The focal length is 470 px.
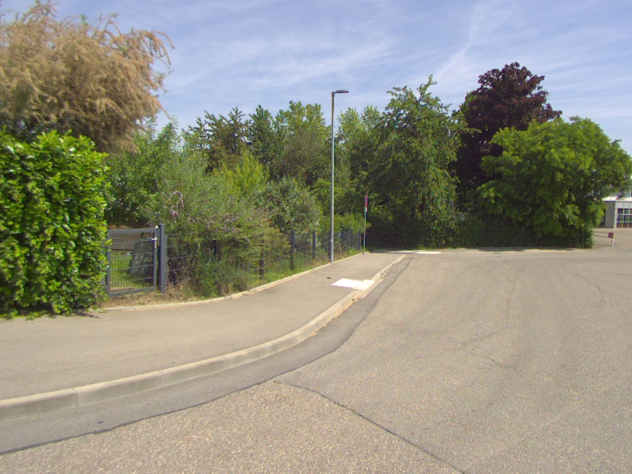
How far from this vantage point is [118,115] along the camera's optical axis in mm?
7105

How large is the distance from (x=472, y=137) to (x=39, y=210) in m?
38.5

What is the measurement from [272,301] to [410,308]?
2.57 m

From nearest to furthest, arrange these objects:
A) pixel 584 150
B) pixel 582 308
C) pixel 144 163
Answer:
pixel 582 308
pixel 144 163
pixel 584 150

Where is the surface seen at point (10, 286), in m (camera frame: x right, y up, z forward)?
(-3.95, -0.61, 6.03)

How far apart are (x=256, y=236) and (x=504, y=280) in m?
7.09

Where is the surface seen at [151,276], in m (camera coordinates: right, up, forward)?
(-2.76, -0.63, 7.87)

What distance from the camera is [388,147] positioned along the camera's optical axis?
33.9 m

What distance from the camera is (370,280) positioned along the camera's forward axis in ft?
42.3

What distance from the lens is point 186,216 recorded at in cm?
848

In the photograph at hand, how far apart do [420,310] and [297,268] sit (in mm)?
5321

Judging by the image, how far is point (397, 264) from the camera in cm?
1794

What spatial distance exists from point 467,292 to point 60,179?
8557 mm

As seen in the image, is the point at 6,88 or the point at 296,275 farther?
the point at 296,275

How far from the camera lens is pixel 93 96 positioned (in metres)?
6.48

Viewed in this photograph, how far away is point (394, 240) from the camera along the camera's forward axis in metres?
36.4

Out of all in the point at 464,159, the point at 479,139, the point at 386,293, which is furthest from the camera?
the point at 479,139

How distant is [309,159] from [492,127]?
18273 mm

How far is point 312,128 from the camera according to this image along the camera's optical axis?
198ft

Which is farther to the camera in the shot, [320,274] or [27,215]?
[320,274]

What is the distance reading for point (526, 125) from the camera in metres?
34.8

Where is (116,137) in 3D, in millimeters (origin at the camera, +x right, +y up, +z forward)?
(-3740, 1798, 8704)

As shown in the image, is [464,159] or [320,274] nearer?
[320,274]
